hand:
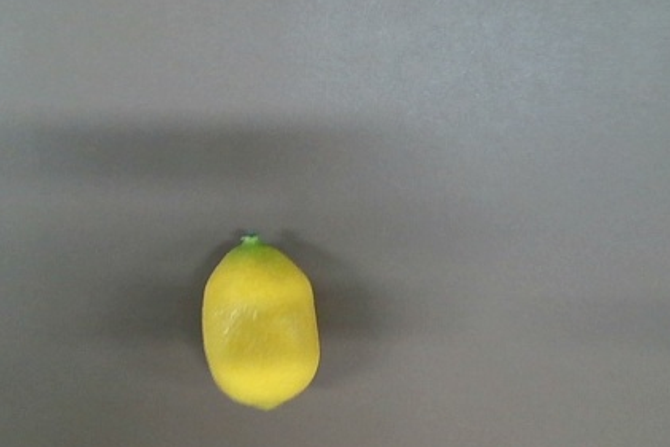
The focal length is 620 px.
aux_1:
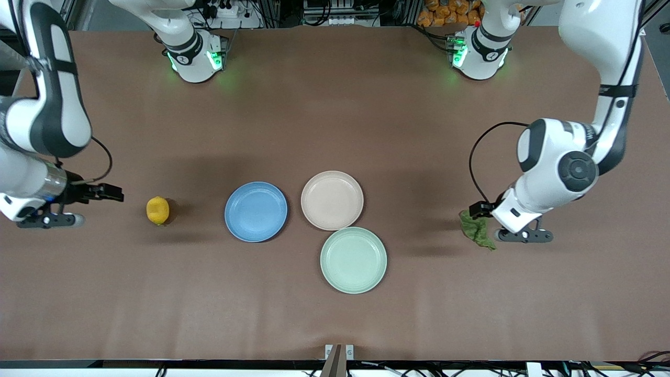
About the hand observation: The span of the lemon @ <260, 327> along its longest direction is 9.2 cm.
